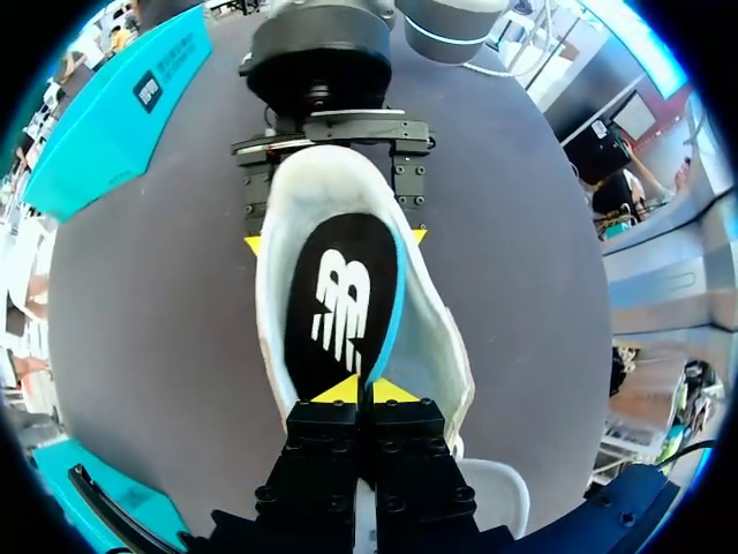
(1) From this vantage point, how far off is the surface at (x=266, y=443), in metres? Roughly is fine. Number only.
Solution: 0.16
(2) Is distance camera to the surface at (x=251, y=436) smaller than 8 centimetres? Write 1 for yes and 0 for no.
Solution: 0
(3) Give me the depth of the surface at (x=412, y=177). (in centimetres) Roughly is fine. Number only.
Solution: 14
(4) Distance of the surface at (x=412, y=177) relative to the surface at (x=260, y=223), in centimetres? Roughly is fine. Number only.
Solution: 10
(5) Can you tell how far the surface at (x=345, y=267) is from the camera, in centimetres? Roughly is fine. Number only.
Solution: 12
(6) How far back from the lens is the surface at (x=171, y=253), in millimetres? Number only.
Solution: 182
